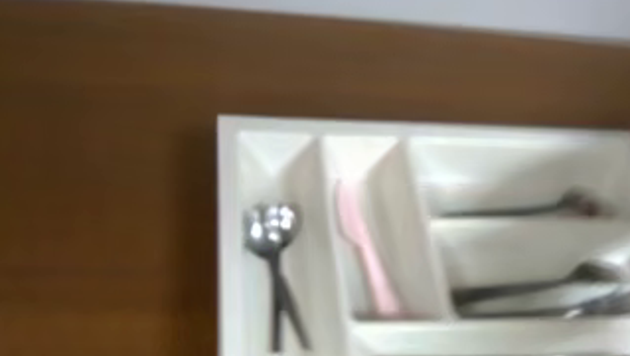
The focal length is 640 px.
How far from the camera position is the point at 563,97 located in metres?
0.771

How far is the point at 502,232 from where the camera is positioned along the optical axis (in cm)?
56.9

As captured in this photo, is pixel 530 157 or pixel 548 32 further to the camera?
pixel 548 32

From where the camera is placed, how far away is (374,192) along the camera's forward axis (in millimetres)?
620

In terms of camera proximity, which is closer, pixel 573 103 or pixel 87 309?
pixel 87 309

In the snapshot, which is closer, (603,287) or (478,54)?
(603,287)

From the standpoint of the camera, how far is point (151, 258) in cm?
53.8

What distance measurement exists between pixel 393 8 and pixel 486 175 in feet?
0.909

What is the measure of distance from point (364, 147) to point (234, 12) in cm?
28.3

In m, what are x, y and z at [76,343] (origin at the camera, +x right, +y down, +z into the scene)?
(-0.179, 0.124, 0.478)

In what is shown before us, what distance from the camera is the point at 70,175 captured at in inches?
23.02

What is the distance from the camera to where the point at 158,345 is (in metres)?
0.486

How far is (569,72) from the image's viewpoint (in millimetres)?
809

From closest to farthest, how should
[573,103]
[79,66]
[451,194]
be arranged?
[451,194] < [79,66] < [573,103]

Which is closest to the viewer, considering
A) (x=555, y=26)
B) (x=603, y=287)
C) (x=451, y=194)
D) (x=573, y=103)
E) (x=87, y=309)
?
(x=87, y=309)

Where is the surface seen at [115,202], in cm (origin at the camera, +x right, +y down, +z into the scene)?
(-17.5, 2.3, 57.1)

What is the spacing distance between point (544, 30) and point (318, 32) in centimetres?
31.2

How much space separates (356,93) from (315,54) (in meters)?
0.077

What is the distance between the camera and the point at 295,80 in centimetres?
72.1

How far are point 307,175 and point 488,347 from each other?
223mm

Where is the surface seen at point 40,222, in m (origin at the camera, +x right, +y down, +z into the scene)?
(-0.231, 0.038, 0.547)

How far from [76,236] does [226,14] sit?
35.3 cm

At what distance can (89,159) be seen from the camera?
60.1 centimetres
